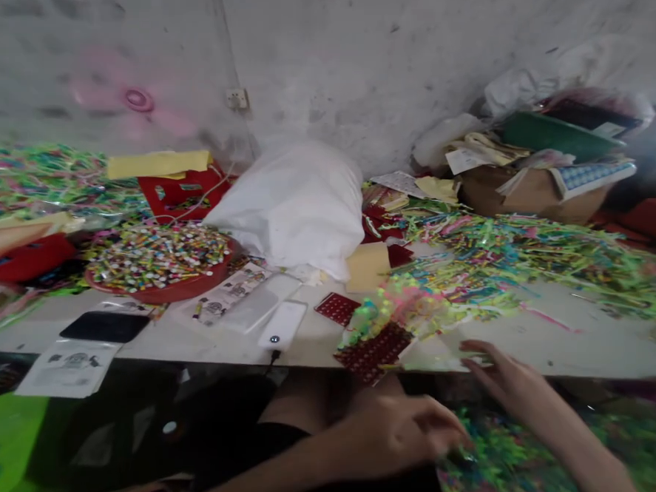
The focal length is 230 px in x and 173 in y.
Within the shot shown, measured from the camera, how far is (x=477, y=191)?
0.999 metres

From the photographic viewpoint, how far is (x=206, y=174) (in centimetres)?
85.2

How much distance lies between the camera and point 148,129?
1160 millimetres

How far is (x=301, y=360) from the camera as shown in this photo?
49.7 cm

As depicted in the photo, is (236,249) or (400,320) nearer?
(400,320)

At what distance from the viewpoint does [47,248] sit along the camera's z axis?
2.221ft

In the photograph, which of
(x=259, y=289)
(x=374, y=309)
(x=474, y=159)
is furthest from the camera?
(x=474, y=159)

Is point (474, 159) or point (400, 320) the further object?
point (474, 159)

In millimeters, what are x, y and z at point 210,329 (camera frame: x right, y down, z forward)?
(-275, 260, 532)

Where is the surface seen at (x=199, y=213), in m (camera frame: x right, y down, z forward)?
(-0.543, -0.178, 0.985)

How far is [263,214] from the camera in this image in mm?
632

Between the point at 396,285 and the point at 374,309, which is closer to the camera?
the point at 374,309

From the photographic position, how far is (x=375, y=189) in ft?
4.020

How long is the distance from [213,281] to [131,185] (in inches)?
44.91

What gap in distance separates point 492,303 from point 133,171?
1.177 metres

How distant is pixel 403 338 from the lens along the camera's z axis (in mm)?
531

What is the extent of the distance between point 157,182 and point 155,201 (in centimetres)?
10.6

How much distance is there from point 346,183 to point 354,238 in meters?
0.274

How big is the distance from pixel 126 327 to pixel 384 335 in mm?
616

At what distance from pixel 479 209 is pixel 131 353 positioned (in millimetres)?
1301

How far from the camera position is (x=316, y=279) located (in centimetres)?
69.6

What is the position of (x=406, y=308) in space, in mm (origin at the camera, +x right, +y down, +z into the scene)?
(173, 182, 507)

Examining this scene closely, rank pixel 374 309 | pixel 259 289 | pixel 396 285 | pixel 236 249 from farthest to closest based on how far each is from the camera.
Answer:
1. pixel 236 249
2. pixel 259 289
3. pixel 396 285
4. pixel 374 309
